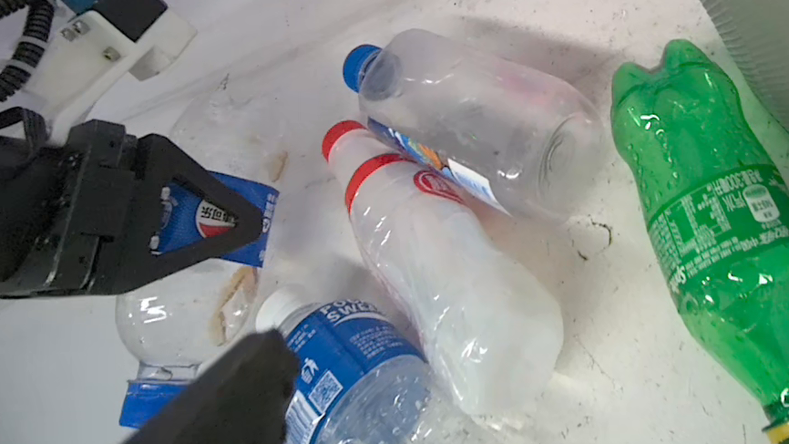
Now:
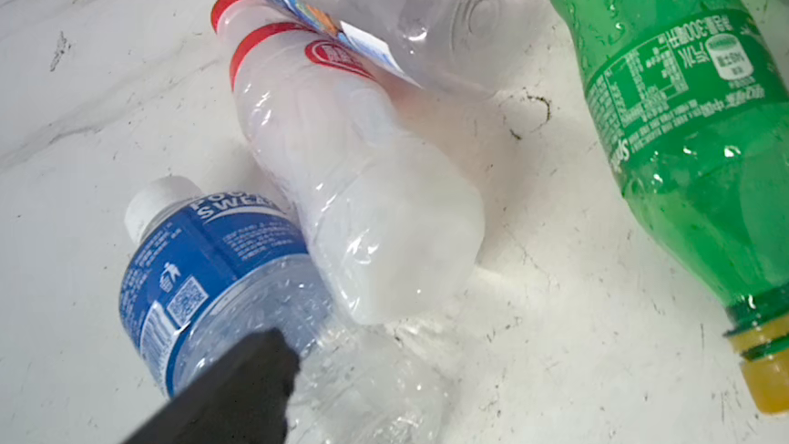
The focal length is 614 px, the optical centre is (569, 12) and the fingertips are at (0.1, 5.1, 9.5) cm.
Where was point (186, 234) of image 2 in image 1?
[320, 335]
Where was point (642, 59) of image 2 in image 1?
[695, 203]
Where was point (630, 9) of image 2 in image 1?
[683, 161]
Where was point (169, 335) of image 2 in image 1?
[311, 421]
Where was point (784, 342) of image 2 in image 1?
out of view
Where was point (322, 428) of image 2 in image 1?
out of view
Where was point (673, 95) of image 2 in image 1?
[719, 232]
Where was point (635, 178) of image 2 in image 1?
[690, 298]
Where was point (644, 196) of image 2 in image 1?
[697, 312]
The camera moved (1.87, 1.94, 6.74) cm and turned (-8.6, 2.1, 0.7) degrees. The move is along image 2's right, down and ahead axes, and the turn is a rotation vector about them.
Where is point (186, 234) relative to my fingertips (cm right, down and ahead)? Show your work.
Match in image 1: (320, 335)
Lens distortion: small
Without the rotation = (320, 335) rotated by (8.6, -2.1, -0.7) degrees = (314, 232)
Shift in x = 314 - 186 = 128 px
Pixels from centre = 314 - 569 = -255 px
Depth = (focal length * move right - pixels from centre * move ahead) / shift = (614 * 1.87 - (-255) * 6.74) / 128 = (1148.18 - (-1718.7)) / 128 = 2866.88 / 128 = 22.4 cm
Right of the camera: about -14.0 cm
Down from the camera: about 7.6 cm
From the fingertips = (right, down, depth) - fingertips = (-14.0, 7.6, 22.4) - (0.1, 5.1, 9.5) = (-14.1, 2.5, 12.9) cm
Would the fingertips close on that exact spot? no
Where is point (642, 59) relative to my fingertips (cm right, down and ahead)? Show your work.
Match in image 1: (695, 203)
Lens distortion: small, but non-square pixels can throw off triangulation
Depth: about 18.1 cm
Right of the camera = (x - centre x) * depth / focal length = (642 - 569) * 18.1 / 614 = 2.2 cm
Down from the camera = (y - centre y) * depth / focal length = (59 - 12) * 18.1 / 614 = 1.4 cm
From the fingertips = (right, down, depth) - fingertips = (2.2, 1.4, 18.1) - (0.1, 5.1, 9.5) = (2.1, -3.7, 8.6) cm
Would the fingertips close on that exact spot? no
